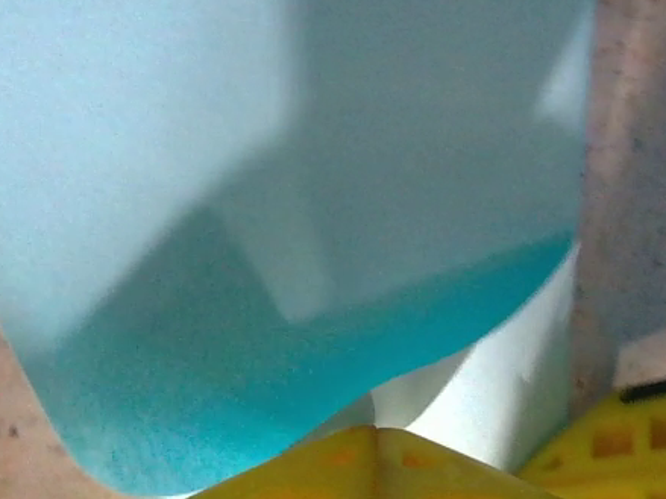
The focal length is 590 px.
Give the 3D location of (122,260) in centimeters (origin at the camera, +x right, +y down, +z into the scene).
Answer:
(-2.7, 0.1, 7.7)

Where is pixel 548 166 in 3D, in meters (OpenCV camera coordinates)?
(0.043, -0.017, 0.116)

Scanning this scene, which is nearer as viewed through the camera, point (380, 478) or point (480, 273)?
point (380, 478)

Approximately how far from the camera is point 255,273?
0.288ft

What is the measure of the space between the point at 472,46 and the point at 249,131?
1.69 inches

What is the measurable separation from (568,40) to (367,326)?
6.7 centimetres

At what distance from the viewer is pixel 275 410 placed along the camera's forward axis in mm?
96

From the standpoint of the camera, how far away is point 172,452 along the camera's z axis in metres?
0.088

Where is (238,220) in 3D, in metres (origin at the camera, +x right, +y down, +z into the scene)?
(-0.013, -0.004, 0.084)

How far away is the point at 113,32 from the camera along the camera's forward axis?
2.75 inches

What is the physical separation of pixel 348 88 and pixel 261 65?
14mm

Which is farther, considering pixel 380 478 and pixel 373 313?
pixel 373 313

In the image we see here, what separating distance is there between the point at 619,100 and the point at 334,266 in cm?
7.6

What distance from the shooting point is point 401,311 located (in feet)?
0.344

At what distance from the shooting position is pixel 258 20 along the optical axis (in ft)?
0.257

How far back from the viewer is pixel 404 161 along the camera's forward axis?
0.318ft

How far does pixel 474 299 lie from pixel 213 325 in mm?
53

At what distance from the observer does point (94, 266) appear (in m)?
0.075

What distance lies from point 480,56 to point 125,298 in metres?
0.069

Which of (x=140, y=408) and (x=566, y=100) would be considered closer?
(x=140, y=408)

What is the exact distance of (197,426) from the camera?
0.089m
